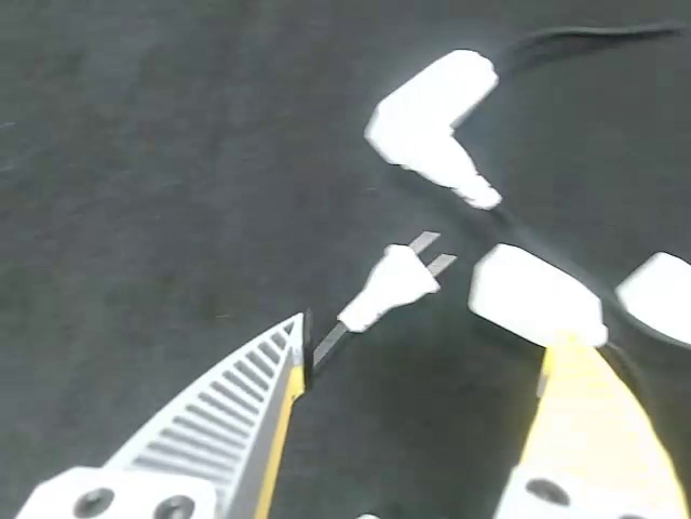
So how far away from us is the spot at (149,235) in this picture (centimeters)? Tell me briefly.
The camera sees the spot at (149,235) at a depth of 19.9 centimetres.

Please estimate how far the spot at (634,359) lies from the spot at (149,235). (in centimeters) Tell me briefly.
The 3D distance between the spot at (634,359) and the spot at (149,235) comes to 22.7 centimetres.

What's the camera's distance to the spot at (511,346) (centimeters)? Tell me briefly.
The spot at (511,346) sits 22.3 centimetres from the camera.

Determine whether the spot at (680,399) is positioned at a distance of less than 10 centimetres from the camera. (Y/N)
N.

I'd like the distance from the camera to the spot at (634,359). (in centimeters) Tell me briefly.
The depth of the spot at (634,359) is 23.4 centimetres.

